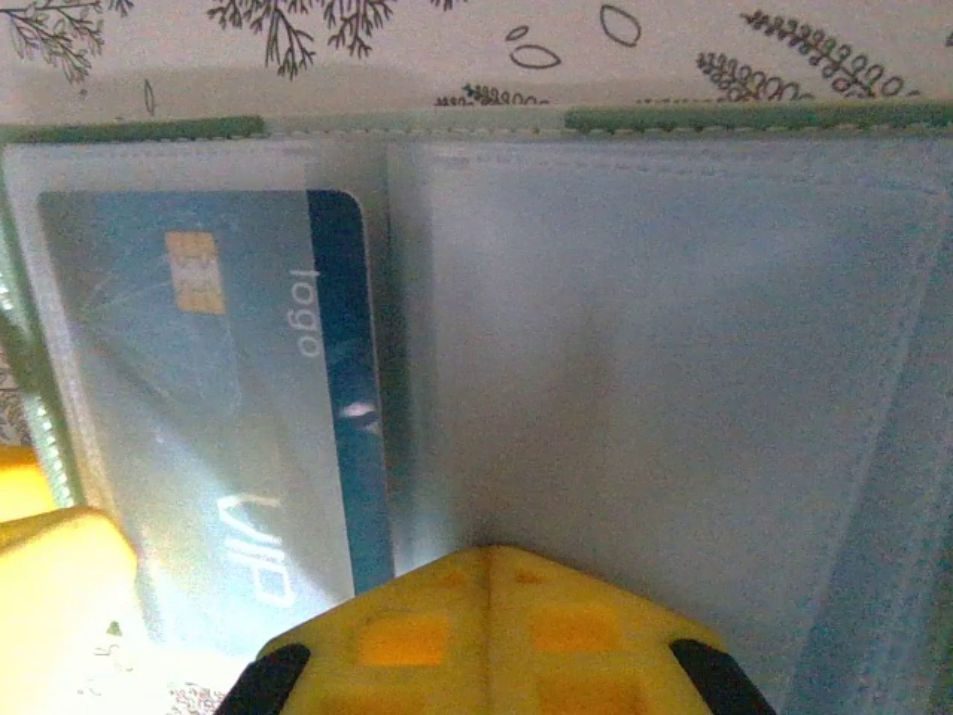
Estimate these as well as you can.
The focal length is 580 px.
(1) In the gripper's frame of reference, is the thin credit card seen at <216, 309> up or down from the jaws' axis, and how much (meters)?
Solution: Move 0.043 meters up.
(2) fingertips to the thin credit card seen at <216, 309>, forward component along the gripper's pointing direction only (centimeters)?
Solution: 0.8 centimeters from the fingertips.
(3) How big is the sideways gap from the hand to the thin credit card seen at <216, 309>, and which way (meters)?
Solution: My estimate is 0.038 meters to the left.
